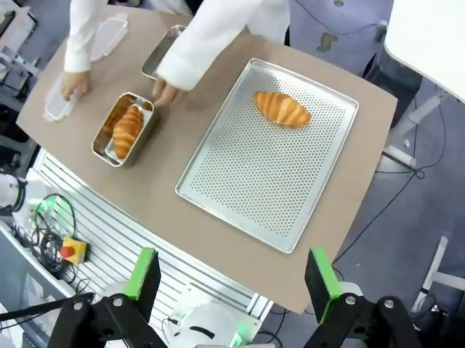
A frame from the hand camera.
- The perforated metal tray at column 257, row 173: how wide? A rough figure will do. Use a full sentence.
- The span of the perforated metal tray at column 257, row 173 from edge to edge is 31 cm.
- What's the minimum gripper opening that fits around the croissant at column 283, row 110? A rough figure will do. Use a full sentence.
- From the image, the width of the croissant at column 283, row 110 is estimated at 7 cm.
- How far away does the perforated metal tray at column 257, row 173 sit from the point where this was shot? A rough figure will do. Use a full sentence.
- The perforated metal tray at column 257, row 173 is at a depth of 61 cm.
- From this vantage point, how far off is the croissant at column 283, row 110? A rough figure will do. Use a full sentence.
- The distance from the camera to the croissant at column 283, row 110 comes out to 58 cm.
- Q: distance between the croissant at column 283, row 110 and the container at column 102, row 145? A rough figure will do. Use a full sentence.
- The 3D distance between the croissant at column 283, row 110 and the container at column 102, row 145 comes to 48 cm.
